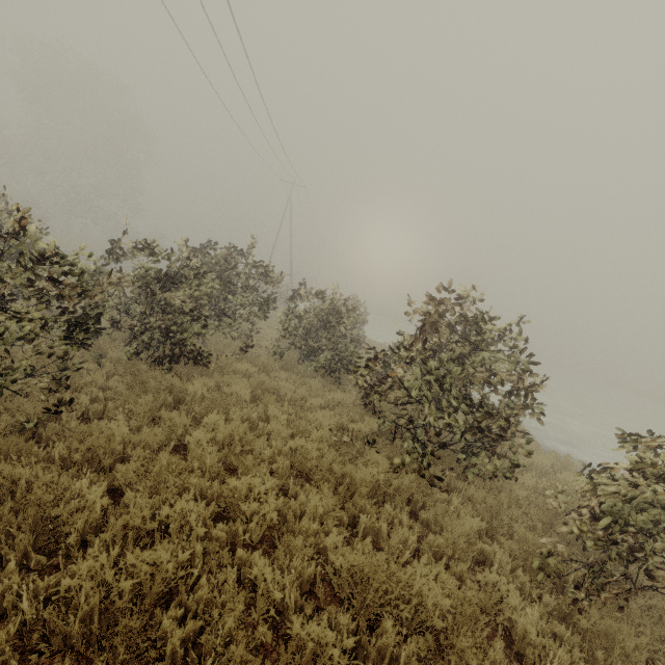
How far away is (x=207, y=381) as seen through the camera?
732cm

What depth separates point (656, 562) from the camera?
12.1ft

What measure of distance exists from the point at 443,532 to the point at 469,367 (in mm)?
2638

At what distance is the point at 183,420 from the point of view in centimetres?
558

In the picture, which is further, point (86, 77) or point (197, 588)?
point (86, 77)

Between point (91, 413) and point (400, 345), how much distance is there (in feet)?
18.1

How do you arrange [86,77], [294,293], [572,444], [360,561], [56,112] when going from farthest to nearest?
[56,112]
[86,77]
[572,444]
[294,293]
[360,561]

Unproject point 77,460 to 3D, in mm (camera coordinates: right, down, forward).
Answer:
(-3353, 1687, 4371)

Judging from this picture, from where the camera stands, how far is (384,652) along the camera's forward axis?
10.3 ft

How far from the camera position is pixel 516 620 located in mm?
3775

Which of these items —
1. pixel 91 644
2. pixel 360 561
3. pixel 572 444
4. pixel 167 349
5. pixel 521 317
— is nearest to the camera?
pixel 91 644

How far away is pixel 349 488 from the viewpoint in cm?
534

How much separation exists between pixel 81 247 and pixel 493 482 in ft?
27.5

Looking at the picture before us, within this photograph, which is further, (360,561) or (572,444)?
(572,444)

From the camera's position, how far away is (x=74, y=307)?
5.11 meters

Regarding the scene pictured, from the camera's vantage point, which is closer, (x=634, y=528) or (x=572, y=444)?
(x=634, y=528)
